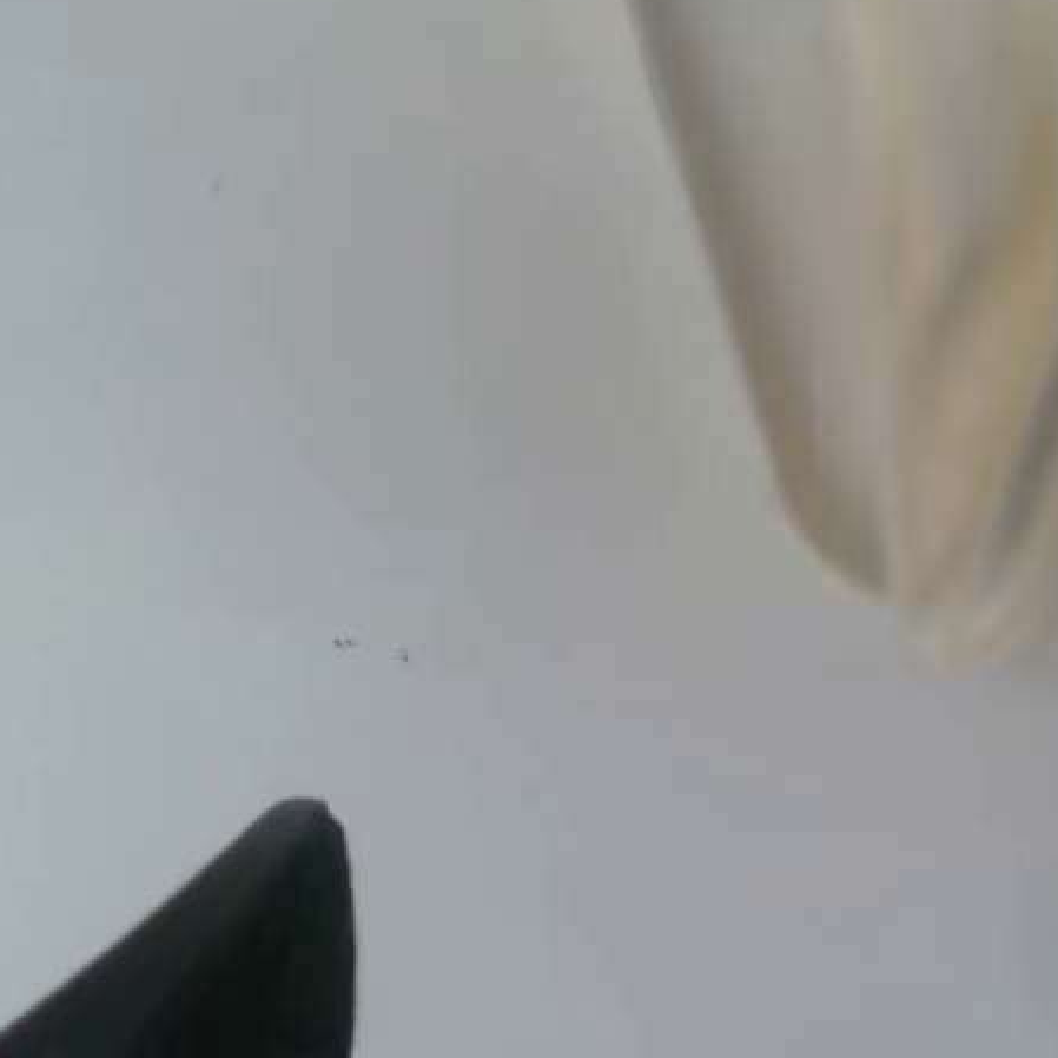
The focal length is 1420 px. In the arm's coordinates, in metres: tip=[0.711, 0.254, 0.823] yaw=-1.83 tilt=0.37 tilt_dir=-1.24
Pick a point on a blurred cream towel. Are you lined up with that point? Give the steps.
Blurred cream towel: pixel (1026, 281)
Where the gripper would land: (511, 584)
Offset right in the picture ~ 0.077 m
Offset up in the picture ~ 0.043 m
Picture right, in the arm's axes = (cos(yaw), sin(yaw)) = (cos(-1.83), sin(-1.83)) = (-0.256, -0.967)
Picture up, in the arm's axes = (-sin(yaw), cos(yaw)) = (0.967, -0.256)
Move = offset right * picture right + offset up * picture up = 0.077 * (-0.256, -0.967) + 0.043 * (0.967, -0.256) = (0.022, -0.085) m
Goal = tip + move = (0.711, 0.254) + (0.022, -0.085) = (0.733, 0.169) m
Distance to move = sqrt(0.022**2 + (-0.085)**2) = 0.088 m
Lined up (within 0.02 m)? 0.088 >= 0.02, so no
